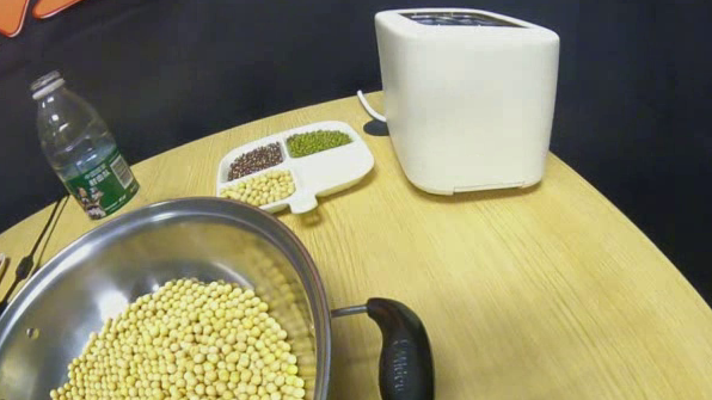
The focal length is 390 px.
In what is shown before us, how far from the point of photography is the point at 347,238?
0.977 ft

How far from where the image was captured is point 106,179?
29.6 centimetres

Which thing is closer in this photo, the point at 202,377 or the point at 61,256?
the point at 202,377

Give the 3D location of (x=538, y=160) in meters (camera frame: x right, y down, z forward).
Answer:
(0.145, -0.043, 0.286)

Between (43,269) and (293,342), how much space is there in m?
0.228

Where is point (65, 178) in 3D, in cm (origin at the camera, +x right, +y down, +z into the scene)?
(-26.1, -4.3, 27.5)

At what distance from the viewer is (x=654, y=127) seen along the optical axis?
1.658 ft

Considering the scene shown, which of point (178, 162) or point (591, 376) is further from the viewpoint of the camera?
point (178, 162)

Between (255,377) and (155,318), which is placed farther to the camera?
(155,318)

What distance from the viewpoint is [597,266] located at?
8.93 inches

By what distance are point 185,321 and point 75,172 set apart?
0.188 metres

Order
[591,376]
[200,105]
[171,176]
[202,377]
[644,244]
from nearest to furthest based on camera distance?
[591,376] → [202,377] → [644,244] → [171,176] → [200,105]

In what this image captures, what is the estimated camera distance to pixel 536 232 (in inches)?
10.52

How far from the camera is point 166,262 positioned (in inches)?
10.66

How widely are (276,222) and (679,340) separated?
0.264m

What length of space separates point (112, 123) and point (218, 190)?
0.387 metres

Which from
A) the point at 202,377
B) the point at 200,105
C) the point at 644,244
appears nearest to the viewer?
the point at 202,377

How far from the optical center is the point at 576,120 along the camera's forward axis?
2.151 feet

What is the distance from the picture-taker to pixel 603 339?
17.7cm

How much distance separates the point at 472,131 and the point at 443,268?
116 mm

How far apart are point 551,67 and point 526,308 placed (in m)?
0.194

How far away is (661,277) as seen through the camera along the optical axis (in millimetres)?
206

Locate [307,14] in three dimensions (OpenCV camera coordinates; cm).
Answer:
(-8.0, -35.8, 56.8)
